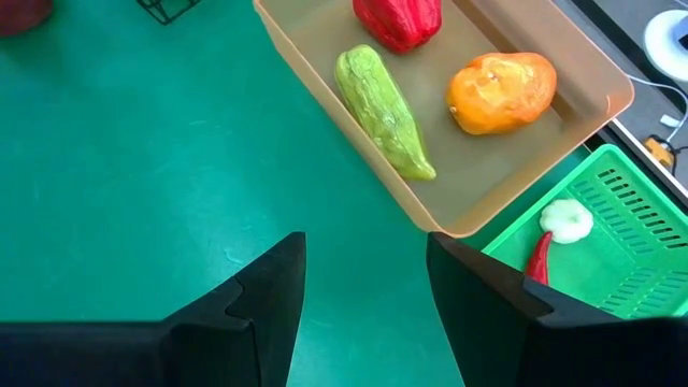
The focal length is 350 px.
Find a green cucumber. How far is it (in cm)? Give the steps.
Position in the image: (383, 113)
Edge pixels: (347, 52), (418, 180)
Apparent span = √((418 - 347)² + (180 - 52)²) = 146 px
True span ≈ 11.7 cm
Depth = focal length × true span / apparent span = 350 × 11.7 / 146 = 28.0 cm
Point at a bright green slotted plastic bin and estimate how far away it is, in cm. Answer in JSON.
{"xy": [622, 225], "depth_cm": 28.0}
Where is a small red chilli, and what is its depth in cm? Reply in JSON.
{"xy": [540, 258], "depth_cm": 27.6}
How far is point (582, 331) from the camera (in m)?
0.051
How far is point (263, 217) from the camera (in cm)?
29.3
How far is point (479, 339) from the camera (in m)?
0.080
